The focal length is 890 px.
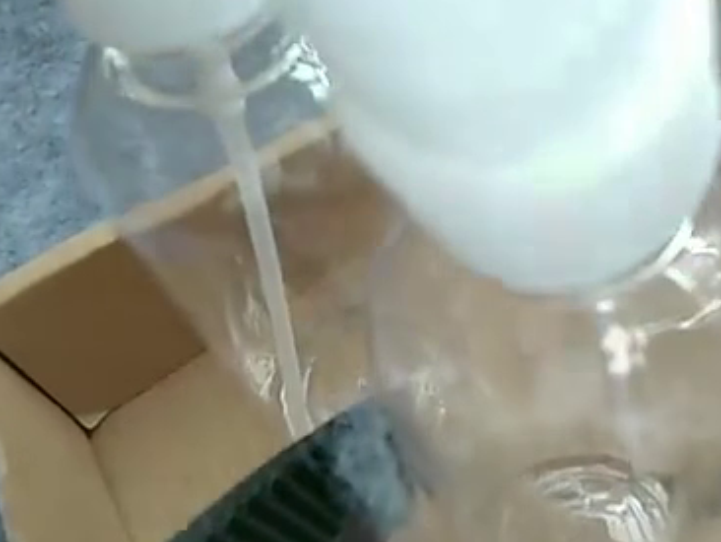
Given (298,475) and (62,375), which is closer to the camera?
(298,475)

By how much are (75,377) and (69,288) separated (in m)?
0.02

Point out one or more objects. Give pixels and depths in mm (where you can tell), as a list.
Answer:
- box (46, 338): 166 mm
- capped bottle (597, 399)

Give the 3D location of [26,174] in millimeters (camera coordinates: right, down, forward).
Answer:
(-84, -24, 234)

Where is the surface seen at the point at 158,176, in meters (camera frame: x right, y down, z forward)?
(-0.023, -0.011, 0.105)

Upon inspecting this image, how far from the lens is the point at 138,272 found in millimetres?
166

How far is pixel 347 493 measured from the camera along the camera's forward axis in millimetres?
111

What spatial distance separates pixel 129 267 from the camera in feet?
0.54

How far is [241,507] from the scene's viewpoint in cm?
10.4

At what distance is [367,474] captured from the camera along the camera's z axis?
0.11 m

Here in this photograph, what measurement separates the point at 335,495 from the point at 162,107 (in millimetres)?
50

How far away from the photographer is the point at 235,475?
17.3cm

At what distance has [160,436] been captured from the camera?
181 millimetres

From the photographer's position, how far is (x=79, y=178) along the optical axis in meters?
0.23

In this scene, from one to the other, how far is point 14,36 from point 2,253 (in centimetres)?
7.8

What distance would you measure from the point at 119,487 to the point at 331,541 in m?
0.09
